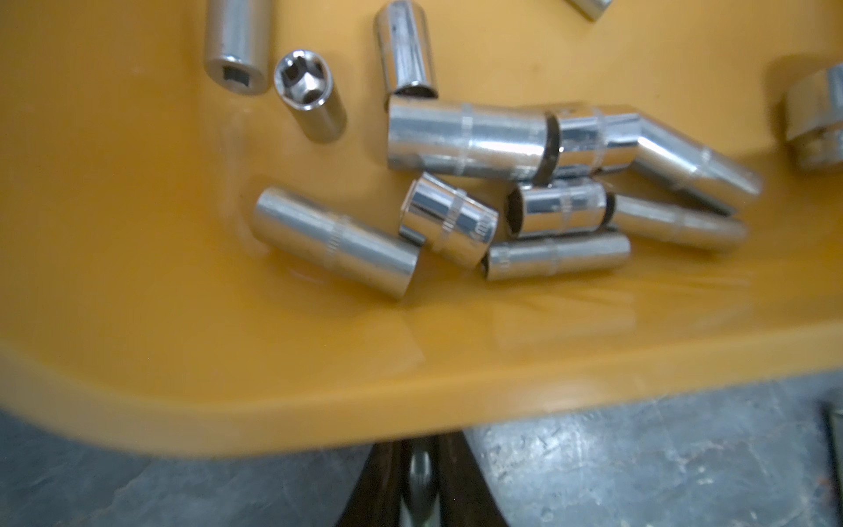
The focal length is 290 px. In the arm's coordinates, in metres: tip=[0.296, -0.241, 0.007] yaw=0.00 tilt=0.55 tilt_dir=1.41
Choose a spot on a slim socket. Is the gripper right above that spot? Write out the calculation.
Slim socket: pixel (294, 224)
Going straight down, the gripper lands at: (418, 433)
Error right in the picture ≈ -0.036 m
Error up in the picture ≈ 0.060 m
Picture right, in the arm's axes = (cos(yaw), sin(yaw)) = (cos(0.00), sin(0.00)) = (1.000, 0.000)
Picture up, in the arm's axes = (-sin(yaw), cos(yaw)) = (0.000, 1.000)
Move = error right × picture right + error up × picture up = -0.036 × (1.000, 0.000) + 0.060 × (0.000, 1.000) = (-0.036, 0.060) m
Target = tip + move = (0.296, -0.241) + (-0.036, 0.060) = (0.260, -0.181) m
Distance to move = √((-0.036)² + 0.060²) = 0.070 m
Lined up (within 0.02 m)? 0.070 ≥ 0.02, so no
